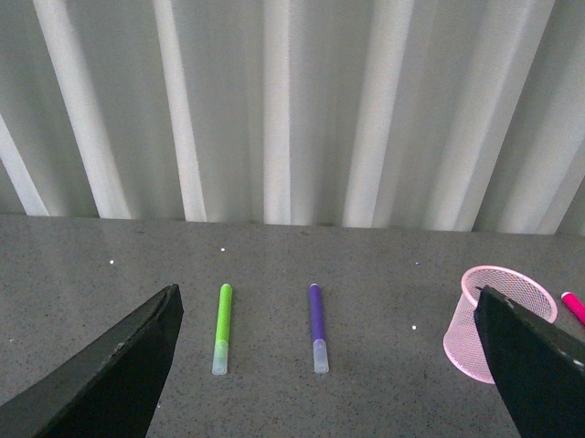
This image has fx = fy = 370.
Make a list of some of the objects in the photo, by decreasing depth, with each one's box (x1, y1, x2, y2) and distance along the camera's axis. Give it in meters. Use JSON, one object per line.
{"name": "pink marker", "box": [561, 292, 585, 325], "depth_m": 0.511}
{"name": "purple marker", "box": [309, 284, 329, 373], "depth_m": 0.418}
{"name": "green marker", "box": [212, 284, 232, 375], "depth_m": 0.397}

